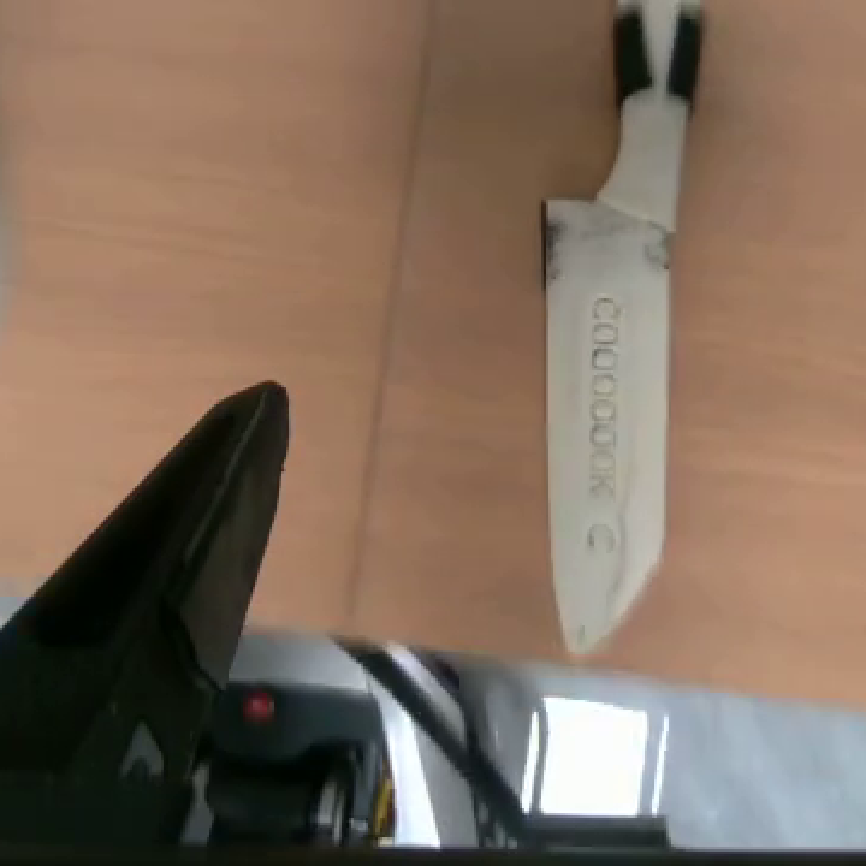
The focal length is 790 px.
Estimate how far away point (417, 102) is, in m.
0.299
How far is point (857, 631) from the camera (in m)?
0.285
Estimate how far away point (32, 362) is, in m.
0.296
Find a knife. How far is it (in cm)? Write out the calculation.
Position in the image: (609, 232)
Endpoints: (548, 320), (667, 329)
Apparent size = sqrt((667 - 548)^2 + (329 - 320)^2) = 119 px
Physical size ≈ 4.3 cm
Depth = focal length * physical size / apparent size = 790 * 4.3 / 119 = 28.5 cm
